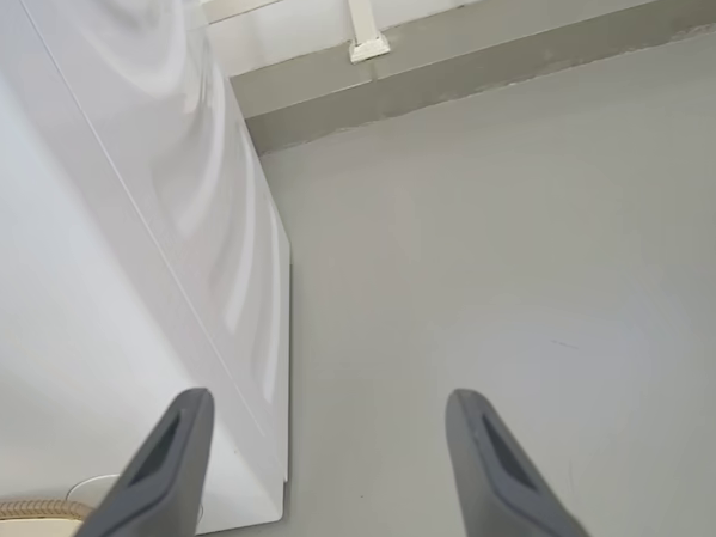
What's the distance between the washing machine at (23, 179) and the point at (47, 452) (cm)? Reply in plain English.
Around 21.7 centimetres, point to point.
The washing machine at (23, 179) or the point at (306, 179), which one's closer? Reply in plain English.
The washing machine at (23, 179) sits closer.
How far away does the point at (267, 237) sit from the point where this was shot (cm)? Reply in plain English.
I'd say 64.7 centimetres.
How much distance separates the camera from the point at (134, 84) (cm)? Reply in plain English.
Close to 37.0 centimetres.
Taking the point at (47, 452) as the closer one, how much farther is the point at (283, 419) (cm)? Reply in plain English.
Estimated 15.1 centimetres.
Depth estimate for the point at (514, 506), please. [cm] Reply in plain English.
The point at (514, 506) sits about 8.2 centimetres away.
